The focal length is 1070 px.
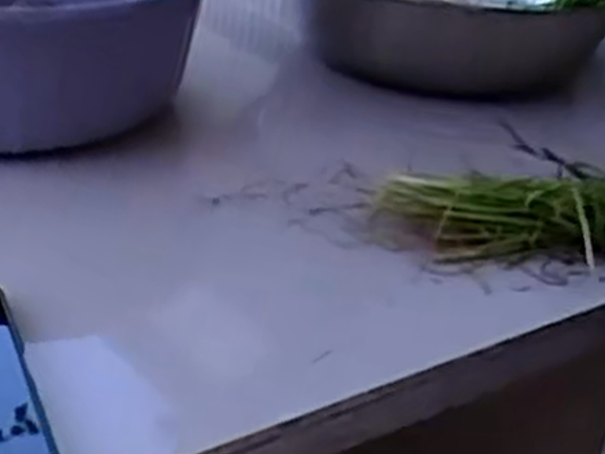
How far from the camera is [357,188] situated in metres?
0.700

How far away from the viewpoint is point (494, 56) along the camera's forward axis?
0.836 meters

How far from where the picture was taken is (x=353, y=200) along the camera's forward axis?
0.687 m

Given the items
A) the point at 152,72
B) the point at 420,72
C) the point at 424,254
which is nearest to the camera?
the point at 424,254

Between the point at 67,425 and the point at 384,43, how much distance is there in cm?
37.7

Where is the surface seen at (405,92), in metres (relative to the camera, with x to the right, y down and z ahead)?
(0.084, -0.109, 0.882)

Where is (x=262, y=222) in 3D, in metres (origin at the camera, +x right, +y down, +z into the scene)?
(-0.025, -0.002, 0.667)

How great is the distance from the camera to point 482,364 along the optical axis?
0.581 m

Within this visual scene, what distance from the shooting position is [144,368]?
2.307 feet

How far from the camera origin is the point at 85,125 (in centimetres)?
76.2

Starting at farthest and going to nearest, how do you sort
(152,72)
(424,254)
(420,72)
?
1. (420,72)
2. (152,72)
3. (424,254)

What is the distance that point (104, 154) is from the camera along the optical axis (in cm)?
70.8

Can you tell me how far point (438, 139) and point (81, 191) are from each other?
34.1 centimetres

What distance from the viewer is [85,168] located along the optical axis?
69.3 cm

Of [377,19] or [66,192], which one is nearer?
[66,192]

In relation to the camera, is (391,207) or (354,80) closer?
(391,207)

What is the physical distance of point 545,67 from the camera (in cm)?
87.1

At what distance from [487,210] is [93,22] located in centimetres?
27.1

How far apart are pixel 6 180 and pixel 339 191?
0.695 feet

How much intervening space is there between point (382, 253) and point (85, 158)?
0.678 ft

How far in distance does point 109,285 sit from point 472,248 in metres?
0.230

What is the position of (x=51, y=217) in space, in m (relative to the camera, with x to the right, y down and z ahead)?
(-0.158, -0.006, 0.679)

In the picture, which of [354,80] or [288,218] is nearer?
[288,218]
